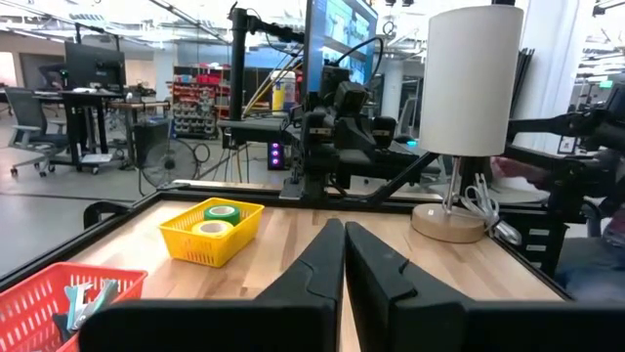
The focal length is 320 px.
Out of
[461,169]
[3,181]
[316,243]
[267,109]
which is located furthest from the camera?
[3,181]

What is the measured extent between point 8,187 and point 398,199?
4022 mm

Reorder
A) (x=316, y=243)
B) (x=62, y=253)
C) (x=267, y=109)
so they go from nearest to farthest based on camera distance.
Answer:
(x=316, y=243)
(x=62, y=253)
(x=267, y=109)

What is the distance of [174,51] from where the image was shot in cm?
435.6

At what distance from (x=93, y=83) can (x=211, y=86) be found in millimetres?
1358

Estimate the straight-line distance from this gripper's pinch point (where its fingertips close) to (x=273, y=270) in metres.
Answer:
0.393

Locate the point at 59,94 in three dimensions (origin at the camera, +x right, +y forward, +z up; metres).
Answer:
(-2.902, 3.543, 0.959)

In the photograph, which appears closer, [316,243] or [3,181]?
[316,243]

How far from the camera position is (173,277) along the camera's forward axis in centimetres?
44.7

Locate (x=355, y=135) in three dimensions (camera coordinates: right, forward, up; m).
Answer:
(0.071, 0.549, 0.076)

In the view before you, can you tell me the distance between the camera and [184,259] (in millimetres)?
490

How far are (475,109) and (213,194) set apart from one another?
1.907ft

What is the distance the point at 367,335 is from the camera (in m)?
0.078

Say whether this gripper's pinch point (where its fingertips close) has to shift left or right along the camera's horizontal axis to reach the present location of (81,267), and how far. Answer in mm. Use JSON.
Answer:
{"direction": "left", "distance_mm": 275}

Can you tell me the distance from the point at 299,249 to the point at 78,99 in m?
4.271

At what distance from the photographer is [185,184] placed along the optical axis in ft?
2.680

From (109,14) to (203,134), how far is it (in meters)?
2.013

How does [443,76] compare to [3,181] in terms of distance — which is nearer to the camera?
[443,76]

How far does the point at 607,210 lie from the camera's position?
0.676 meters

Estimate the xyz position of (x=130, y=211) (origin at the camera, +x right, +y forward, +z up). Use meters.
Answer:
(-0.368, 0.625, -0.065)

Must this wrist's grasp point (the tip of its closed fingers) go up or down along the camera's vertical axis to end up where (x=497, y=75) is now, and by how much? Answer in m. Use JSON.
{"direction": "up", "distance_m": 0.189}

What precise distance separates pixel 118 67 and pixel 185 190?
4.068 m

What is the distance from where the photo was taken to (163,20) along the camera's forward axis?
4.235 metres

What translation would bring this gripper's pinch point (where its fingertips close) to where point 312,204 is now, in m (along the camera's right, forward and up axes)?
(-0.015, 0.635, -0.041)

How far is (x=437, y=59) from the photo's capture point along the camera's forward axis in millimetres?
545

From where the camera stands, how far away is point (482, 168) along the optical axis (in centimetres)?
65.9

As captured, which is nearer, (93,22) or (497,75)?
(497,75)
